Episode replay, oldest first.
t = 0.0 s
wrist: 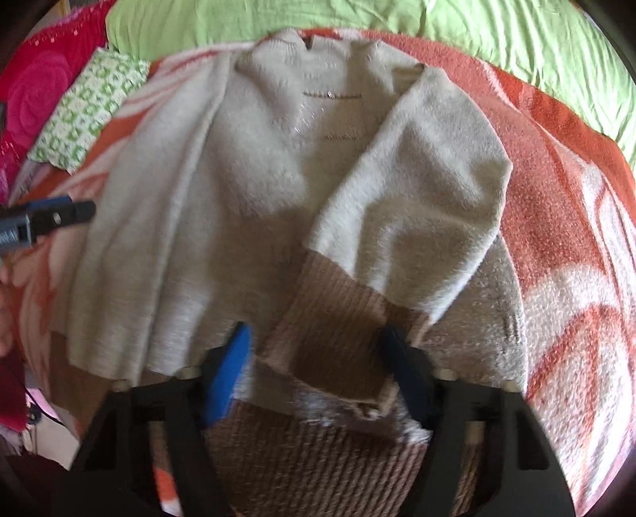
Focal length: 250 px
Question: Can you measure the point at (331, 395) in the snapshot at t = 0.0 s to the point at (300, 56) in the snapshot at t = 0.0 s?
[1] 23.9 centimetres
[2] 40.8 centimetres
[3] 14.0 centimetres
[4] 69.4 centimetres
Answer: [2] 40.8 centimetres

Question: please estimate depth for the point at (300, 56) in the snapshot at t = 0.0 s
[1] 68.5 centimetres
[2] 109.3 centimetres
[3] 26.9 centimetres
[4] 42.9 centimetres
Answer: [3] 26.9 centimetres

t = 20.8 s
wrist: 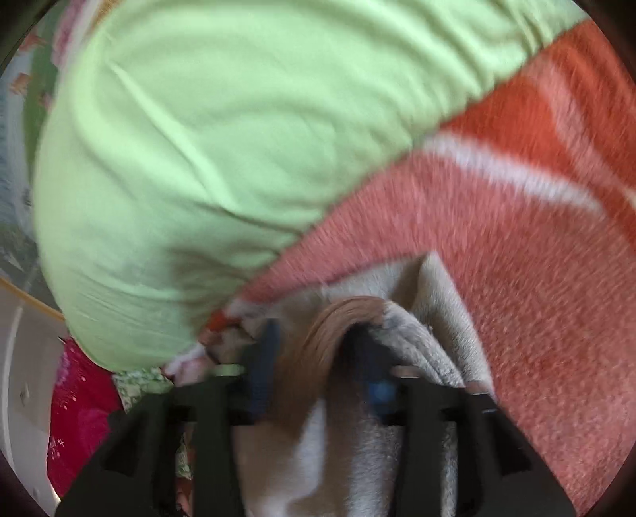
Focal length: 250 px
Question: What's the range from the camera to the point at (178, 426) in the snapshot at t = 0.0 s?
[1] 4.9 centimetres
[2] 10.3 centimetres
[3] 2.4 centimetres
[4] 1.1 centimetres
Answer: [1] 4.9 centimetres

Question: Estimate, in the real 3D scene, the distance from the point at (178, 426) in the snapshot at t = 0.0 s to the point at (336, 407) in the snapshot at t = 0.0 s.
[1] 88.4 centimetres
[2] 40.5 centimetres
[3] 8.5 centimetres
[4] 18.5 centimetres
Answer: [3] 8.5 centimetres

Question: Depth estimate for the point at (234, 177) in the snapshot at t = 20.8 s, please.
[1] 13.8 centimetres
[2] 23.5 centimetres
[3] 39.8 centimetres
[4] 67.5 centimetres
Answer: [1] 13.8 centimetres

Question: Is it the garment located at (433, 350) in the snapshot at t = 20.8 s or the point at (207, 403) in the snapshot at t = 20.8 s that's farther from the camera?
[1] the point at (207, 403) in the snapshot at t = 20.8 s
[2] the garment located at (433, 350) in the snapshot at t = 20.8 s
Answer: [2] the garment located at (433, 350) in the snapshot at t = 20.8 s

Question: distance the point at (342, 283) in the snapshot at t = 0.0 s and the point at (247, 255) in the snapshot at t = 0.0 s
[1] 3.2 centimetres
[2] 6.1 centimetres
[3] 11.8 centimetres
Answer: [2] 6.1 centimetres

